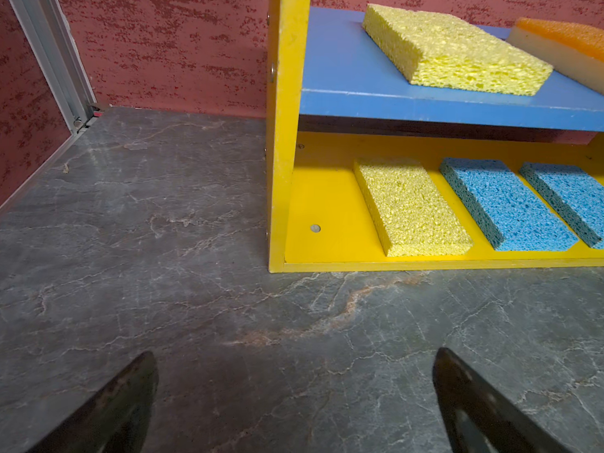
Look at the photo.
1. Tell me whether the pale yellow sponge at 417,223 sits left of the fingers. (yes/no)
no
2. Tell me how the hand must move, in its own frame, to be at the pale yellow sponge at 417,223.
right by 10.9 cm, then down by 3.7 cm, then forward by 15.4 cm
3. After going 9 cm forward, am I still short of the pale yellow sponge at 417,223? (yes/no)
yes
